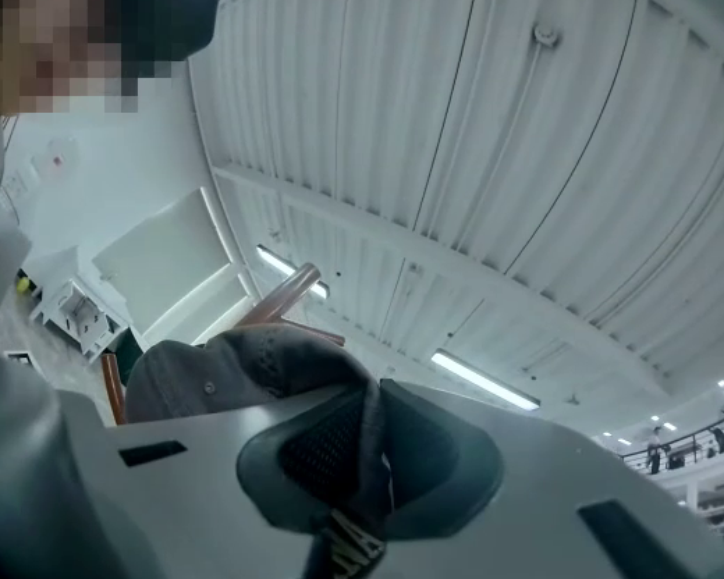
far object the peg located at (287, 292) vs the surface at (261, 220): surface at (261, 220)
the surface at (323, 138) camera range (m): 1.4
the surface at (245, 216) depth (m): 2.9
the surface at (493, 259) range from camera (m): 1.3
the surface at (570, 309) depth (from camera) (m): 1.1
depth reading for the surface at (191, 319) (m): 3.5
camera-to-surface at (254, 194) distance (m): 2.4
